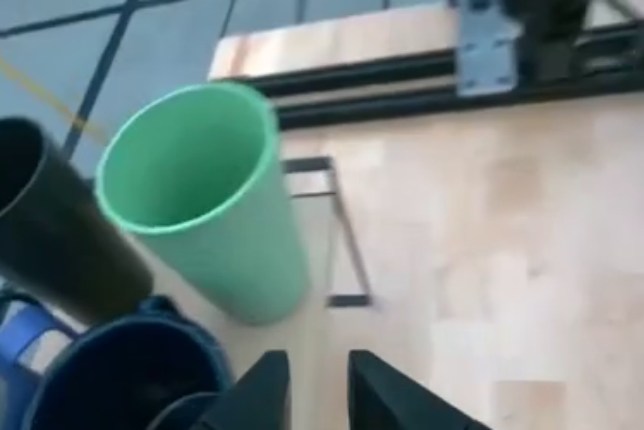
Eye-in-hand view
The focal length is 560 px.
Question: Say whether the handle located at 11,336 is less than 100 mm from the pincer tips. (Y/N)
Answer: N

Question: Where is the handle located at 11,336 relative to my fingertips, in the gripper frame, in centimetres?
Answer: It's 13.7 cm left, 6.2 cm down and 14.9 cm forward.

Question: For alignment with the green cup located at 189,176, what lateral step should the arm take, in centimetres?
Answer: That's 5.2 cm left.

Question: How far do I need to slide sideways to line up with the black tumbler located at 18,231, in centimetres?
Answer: Estimate: 13.1 cm left.

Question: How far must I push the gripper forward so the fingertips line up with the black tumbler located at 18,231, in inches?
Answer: 6.3 in forward.

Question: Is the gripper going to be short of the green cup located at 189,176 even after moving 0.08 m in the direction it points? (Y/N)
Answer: Y

